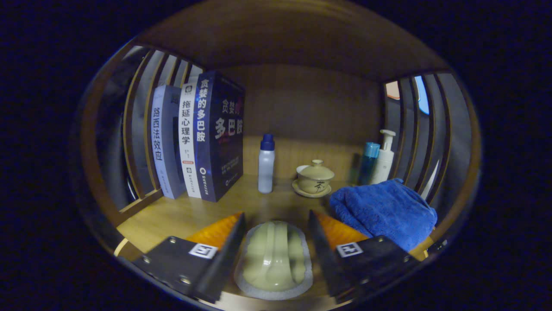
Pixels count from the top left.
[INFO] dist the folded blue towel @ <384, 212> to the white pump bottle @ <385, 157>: 0.186 meters.
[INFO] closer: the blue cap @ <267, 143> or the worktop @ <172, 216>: The worktop.
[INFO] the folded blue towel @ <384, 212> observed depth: 0.139 meters.
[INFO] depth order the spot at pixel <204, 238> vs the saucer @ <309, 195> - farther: The saucer @ <309, 195>.
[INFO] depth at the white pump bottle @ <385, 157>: 0.263 meters.
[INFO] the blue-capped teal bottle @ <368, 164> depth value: 0.289 meters.
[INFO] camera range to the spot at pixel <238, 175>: 0.347 meters.
